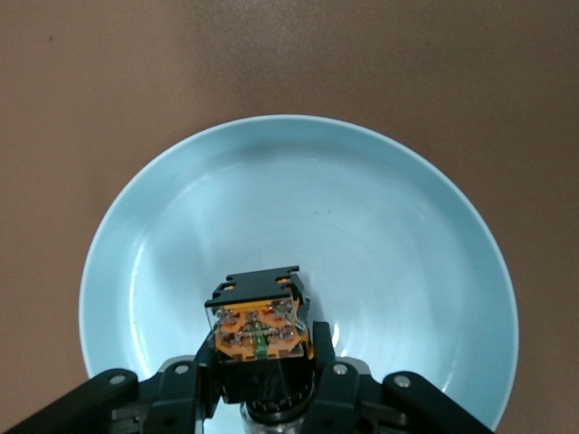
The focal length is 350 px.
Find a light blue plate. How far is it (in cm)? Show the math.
Pixel: (404, 273)
Edges: (97, 232), (511, 286)
Span in the image = √((511 - 97)² + (286 - 232)²) = 418 px
True span ≈ 17.1 cm
Distance from the camera = focal length × true span / span in the image = 350 × 17.1 / 418 = 14.3 cm
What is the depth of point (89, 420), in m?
0.093
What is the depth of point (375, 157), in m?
0.140
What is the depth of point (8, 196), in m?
0.175
